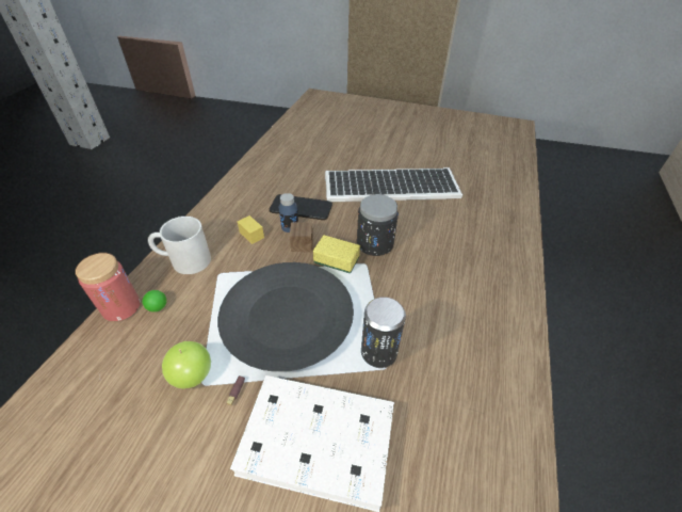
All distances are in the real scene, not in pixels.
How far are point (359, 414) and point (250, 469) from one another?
0.563 feet

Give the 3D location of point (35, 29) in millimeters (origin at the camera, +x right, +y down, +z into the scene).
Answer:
(-1576, -1169, 2017)

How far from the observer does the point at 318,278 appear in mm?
811

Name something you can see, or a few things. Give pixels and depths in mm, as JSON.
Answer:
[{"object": "block", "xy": [301, 237], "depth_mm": 858}, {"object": "jar", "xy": [376, 224], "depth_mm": 812}, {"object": "ball", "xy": [155, 301], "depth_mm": 739}]

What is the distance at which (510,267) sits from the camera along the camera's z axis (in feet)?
2.83

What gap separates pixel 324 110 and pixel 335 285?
850mm

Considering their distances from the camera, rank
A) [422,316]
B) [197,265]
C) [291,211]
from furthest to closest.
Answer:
[291,211]
[197,265]
[422,316]

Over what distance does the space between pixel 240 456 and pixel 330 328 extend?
0.26 metres

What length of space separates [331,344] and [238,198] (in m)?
0.52

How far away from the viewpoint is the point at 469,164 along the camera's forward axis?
116.2 centimetres

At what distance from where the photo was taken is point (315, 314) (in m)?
0.76

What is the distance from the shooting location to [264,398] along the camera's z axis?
0.61 meters

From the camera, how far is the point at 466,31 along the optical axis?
92.17 inches

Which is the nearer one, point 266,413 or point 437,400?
point 266,413

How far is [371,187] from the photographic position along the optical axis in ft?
3.43

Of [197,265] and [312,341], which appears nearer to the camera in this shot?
[312,341]

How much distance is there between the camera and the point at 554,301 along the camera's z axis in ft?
5.45

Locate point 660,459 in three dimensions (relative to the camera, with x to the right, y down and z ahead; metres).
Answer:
(0.995, 0.633, 1.218)
